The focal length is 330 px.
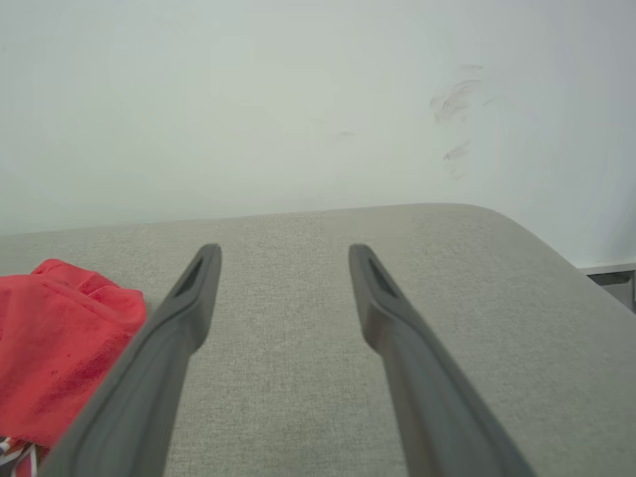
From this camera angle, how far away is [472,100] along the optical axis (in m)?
0.582

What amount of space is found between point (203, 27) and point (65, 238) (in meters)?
0.374

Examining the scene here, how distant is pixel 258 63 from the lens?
0.505m

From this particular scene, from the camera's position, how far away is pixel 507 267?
1.174 feet

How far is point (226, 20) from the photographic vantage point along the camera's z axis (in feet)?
1.534

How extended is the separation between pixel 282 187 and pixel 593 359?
48.9 centimetres

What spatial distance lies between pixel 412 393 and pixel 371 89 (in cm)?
56.2

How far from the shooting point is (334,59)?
20.41 inches

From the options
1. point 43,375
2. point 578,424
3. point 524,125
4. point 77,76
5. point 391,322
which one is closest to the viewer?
point 391,322

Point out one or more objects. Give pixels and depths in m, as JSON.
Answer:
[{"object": "garment", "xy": [24, 344], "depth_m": 0.162}]

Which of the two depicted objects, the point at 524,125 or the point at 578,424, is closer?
the point at 578,424

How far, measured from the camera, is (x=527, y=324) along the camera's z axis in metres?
0.289

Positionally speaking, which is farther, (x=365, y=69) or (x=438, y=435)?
(x=365, y=69)

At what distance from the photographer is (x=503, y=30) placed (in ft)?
1.751

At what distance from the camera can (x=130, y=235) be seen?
0.414 metres

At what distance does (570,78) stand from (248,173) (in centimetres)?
59.1

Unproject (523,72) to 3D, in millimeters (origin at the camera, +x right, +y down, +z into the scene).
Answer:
(347, -282, 571)

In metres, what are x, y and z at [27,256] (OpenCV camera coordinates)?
(-0.369, 0.023, 0.365)
